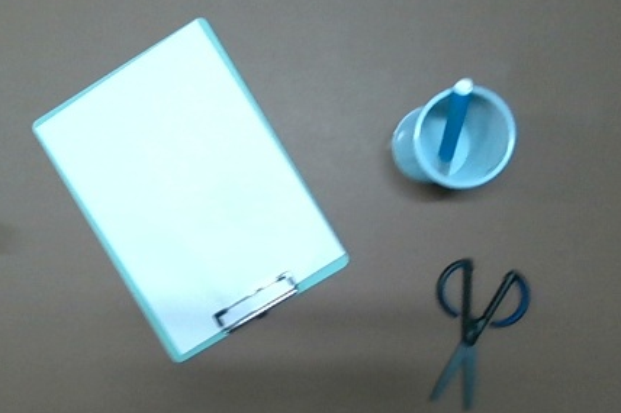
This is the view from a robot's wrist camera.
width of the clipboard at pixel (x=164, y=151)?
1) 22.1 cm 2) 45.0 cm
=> 1) 22.1 cm
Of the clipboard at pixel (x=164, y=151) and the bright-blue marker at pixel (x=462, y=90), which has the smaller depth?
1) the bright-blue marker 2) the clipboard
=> 1) the bright-blue marker
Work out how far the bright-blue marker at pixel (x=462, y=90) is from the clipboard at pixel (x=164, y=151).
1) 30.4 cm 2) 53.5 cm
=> 1) 30.4 cm
